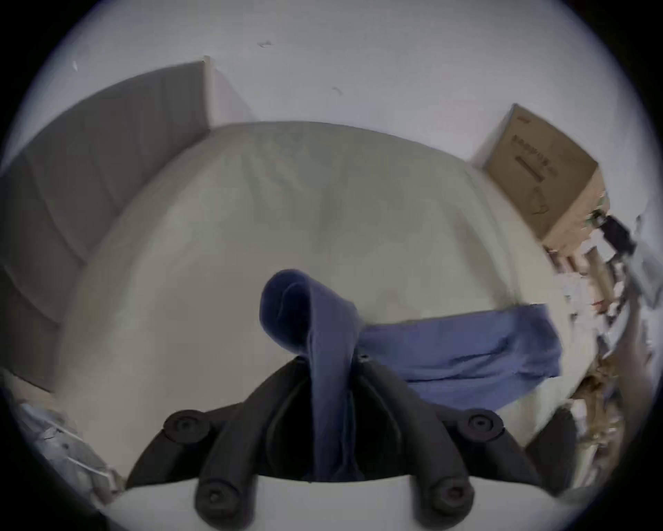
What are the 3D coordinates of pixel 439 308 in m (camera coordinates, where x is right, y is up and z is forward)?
(0.175, -0.069, 0.284)

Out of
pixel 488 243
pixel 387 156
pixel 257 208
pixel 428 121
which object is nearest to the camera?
pixel 257 208

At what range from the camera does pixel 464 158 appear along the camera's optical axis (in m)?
0.84

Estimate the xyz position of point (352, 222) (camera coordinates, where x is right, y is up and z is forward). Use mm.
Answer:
(39, 84, 367)

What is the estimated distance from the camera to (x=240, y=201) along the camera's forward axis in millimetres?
370

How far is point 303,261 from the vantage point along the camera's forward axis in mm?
300

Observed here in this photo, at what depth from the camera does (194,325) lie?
0.22m

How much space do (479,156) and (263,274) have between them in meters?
1.28

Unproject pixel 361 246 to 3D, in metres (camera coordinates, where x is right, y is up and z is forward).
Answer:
(0.051, 0.035, 0.335)

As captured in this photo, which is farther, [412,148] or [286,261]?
[412,148]

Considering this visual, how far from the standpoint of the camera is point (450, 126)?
710 millimetres

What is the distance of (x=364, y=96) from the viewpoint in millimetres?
646

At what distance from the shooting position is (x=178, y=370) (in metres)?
0.18

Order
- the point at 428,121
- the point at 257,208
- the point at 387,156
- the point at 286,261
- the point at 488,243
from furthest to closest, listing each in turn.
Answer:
the point at 428,121 > the point at 387,156 > the point at 488,243 > the point at 257,208 > the point at 286,261

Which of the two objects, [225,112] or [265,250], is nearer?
[265,250]

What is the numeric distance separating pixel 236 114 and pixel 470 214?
1.05 metres

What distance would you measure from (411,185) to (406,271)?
316 mm

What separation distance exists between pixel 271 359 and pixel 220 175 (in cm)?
46.6

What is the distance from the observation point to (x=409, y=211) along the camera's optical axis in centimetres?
42.2

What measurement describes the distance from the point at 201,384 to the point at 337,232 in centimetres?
31.4

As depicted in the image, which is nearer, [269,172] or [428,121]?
[269,172]

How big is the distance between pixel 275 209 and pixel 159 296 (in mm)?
263

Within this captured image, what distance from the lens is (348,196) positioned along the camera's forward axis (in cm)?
41.8
